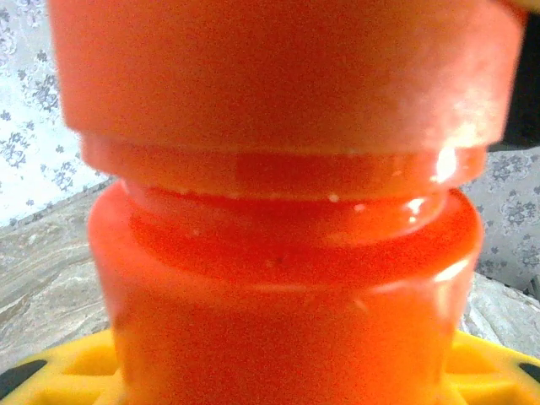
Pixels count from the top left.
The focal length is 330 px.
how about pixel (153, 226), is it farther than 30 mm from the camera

Yep

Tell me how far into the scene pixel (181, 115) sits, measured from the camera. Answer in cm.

I'd estimate 4.2 cm.

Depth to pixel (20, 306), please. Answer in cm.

35.8 cm.

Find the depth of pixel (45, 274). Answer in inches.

The camera is 15.6 in from pixel (45, 274).

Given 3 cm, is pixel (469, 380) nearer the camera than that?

Nope

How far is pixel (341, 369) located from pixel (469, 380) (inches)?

Close to 1.1 in.

